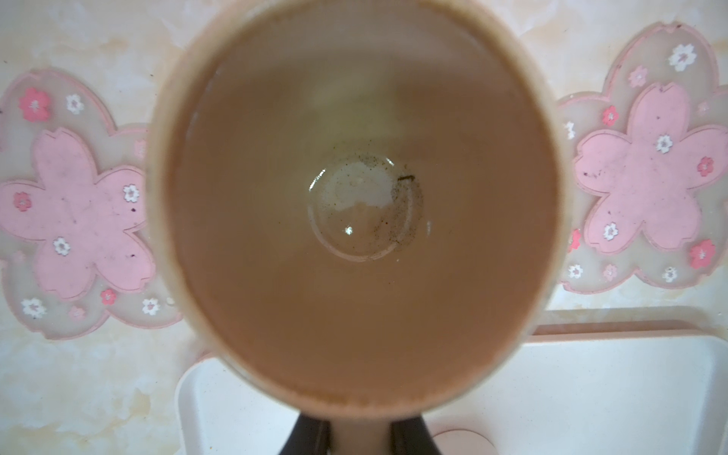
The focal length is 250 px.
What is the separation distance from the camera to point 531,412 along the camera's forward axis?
0.187 m

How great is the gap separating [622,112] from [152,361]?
0.339m

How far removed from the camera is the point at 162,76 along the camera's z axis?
14.7cm

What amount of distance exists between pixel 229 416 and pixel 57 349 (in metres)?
0.123

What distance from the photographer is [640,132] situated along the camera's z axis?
15.6cm

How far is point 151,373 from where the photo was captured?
0.584ft

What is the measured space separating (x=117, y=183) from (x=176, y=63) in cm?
7.6

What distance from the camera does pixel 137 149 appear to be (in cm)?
15.2

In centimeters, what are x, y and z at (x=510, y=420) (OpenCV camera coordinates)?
(11.2, 13.6, 18.8)

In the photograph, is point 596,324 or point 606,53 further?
point 596,324

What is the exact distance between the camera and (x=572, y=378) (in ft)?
0.599

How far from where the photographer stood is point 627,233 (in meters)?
0.166

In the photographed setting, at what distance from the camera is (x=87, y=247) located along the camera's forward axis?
0.526 ft

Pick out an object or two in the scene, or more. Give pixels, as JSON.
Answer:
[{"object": "cream cup", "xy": [355, 198]}]

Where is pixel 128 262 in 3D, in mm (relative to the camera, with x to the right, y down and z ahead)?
(-147, 24, 163)

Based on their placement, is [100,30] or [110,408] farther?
[110,408]

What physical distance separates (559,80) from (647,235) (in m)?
0.112

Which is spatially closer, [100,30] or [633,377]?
[100,30]
